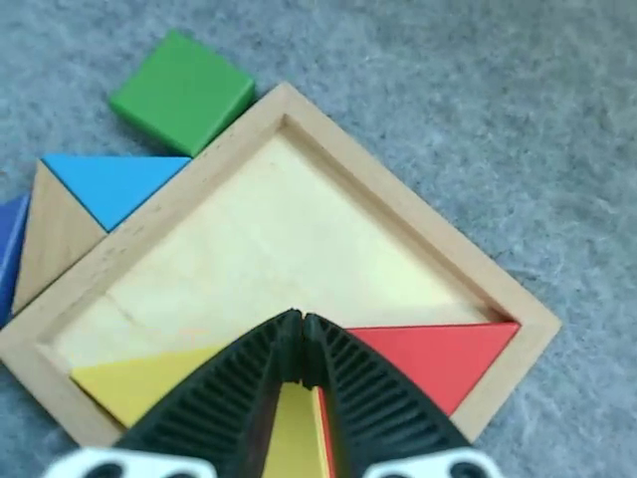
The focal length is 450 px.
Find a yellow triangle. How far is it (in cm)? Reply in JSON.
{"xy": [140, 382], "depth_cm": 12.4}
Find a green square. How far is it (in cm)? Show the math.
Position in the image: (180, 92)
Opposite edges: (148, 135), (221, 56)
Apparent size = sqrt((221 - 148)^2 + (135 - 56)^2) = 108 px
Actual size: about 3.6 cm
Distance from the camera = focal length * actual size / apparent size = 450 * 3.6 / 108 = 15.0 cm
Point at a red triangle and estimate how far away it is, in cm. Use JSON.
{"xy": [433, 359], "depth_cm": 13.1}
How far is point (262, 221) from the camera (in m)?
0.145
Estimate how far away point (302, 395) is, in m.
0.118
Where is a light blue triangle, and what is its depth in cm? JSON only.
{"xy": [114, 183], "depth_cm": 13.8}
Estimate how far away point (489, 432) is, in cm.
13.7
